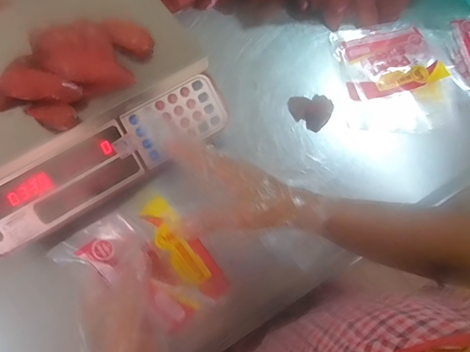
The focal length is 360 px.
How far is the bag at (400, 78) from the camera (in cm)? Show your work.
Opposite edges: (340, 75), (452, 75)
Actual size: about 17.7 cm
Size in pixels = 452 - 340 = 112 px
Depth = focal length * actual size / size in pixels = 360 * 17.7 / 112 = 56.9 cm
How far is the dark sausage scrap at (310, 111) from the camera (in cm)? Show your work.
Opposite edges: (287, 107), (334, 107)
Actual size: about 7.1 cm
Size in pixels = 334 - 287 = 47 px
Depth = focal length * actual size / size in pixels = 360 * 7.1 / 47 = 54.4 cm
